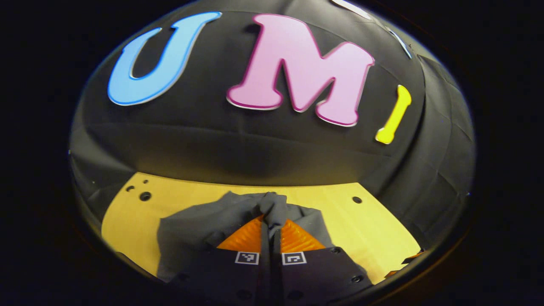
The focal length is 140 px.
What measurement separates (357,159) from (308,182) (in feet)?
0.71

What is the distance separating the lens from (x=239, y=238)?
9.1 centimetres

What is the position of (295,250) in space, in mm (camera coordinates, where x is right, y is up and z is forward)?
(17, -76, 74)

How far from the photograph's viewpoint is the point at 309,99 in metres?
0.28

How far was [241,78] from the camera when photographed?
0.747 feet

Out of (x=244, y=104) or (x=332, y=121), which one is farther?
(x=332, y=121)

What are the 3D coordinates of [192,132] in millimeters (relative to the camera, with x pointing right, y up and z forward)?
(-191, 64, 285)

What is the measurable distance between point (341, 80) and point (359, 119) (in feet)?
0.47

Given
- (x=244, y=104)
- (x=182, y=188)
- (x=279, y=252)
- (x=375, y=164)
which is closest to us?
(x=279, y=252)

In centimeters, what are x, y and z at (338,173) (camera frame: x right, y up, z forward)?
(26.4, -7.8, 48.8)

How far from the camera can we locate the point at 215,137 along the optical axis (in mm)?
305

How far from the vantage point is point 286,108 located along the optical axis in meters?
0.28

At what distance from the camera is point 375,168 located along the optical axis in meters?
0.52

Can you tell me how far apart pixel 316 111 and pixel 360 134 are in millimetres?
195

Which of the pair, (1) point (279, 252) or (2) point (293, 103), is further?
(2) point (293, 103)

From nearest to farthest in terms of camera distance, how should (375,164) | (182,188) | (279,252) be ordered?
(279,252) < (182,188) < (375,164)

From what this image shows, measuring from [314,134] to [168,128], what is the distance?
0.38 m

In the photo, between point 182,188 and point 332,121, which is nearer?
point 332,121

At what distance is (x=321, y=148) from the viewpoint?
38.0cm

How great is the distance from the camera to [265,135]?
1.066 ft

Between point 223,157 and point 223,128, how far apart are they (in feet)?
0.31

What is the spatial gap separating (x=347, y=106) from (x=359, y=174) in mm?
396

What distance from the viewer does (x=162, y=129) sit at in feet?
0.84
